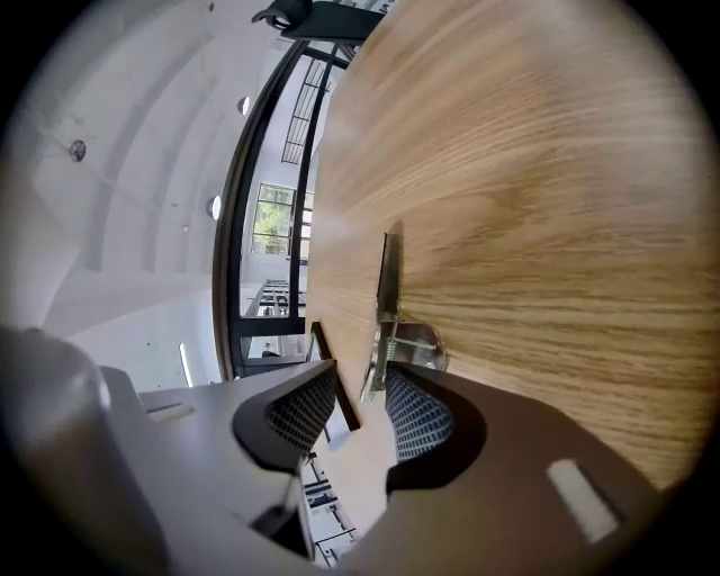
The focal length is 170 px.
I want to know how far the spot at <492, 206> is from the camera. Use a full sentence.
The depth of the spot at <492, 206> is 2.9in.
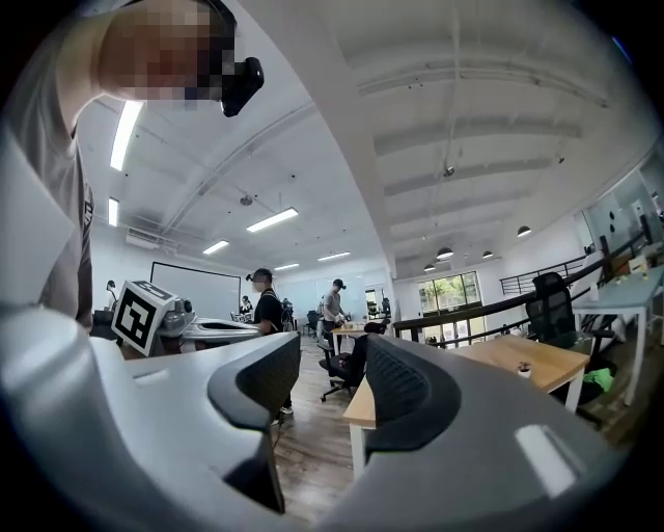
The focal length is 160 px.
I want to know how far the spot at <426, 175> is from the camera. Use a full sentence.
The depth of the spot at <426, 175> is 119.5in.
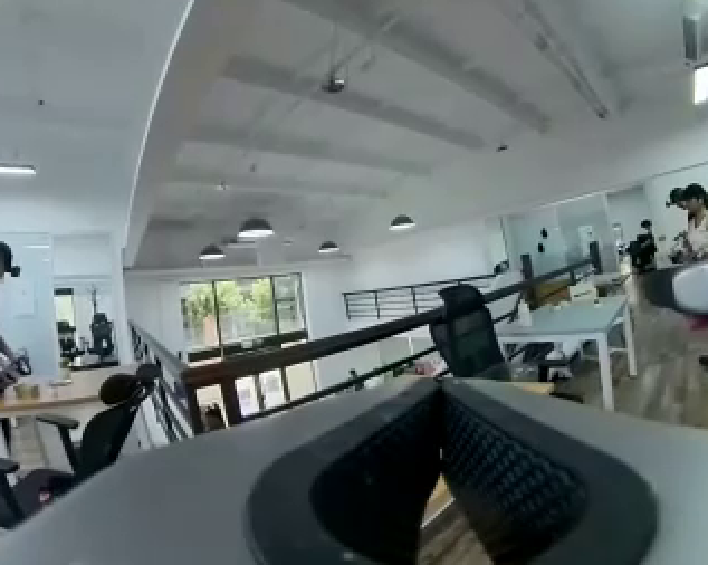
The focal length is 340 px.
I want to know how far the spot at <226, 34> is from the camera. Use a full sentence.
The depth of the spot at <226, 34> is 43.7in.
